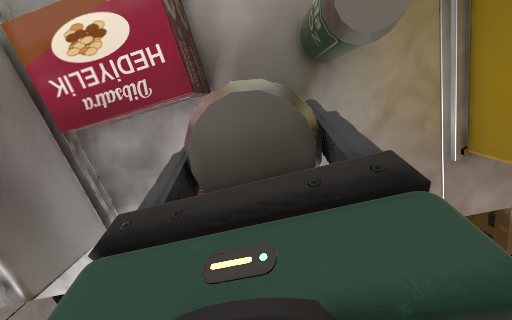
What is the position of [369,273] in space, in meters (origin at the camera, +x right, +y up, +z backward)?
(0.023, -0.023, -0.041)

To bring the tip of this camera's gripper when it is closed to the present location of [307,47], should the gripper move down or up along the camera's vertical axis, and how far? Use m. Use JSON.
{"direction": "up", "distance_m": 0.097}

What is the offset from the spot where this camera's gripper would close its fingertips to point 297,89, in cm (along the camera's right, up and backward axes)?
(5.6, 6.4, -8.4)

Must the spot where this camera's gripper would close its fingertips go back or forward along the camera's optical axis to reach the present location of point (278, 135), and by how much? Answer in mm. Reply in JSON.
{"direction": "back", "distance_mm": 67}

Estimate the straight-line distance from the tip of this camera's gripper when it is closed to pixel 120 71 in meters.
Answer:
0.147

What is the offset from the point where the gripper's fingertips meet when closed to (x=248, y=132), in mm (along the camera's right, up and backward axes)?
(-2, -13, 67)

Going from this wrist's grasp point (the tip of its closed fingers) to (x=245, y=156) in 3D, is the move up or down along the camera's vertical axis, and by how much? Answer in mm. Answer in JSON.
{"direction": "down", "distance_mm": 26}

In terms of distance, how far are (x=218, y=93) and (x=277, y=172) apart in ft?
0.190

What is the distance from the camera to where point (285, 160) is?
0.121 m

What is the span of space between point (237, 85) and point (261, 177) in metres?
0.056

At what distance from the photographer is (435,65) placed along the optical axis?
0.827 feet

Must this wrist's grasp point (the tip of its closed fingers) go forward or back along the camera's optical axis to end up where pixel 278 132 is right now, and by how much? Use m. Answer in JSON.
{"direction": "back", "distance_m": 0.068}

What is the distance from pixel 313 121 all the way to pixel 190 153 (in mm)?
76

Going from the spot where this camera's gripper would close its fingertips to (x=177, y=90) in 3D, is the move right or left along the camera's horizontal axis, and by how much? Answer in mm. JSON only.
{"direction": "left", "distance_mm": 78}

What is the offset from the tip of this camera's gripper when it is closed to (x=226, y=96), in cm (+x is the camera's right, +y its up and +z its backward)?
(-1.4, 0.6, 7.2)

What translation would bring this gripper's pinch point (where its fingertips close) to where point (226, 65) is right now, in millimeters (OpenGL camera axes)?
(-36, 93, -79)

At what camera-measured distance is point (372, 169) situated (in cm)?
6.6

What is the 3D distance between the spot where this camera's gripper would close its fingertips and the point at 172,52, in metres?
0.109

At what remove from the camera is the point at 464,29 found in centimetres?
23.3

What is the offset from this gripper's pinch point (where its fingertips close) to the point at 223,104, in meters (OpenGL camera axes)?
(-0.016, 0.002, 0.071)
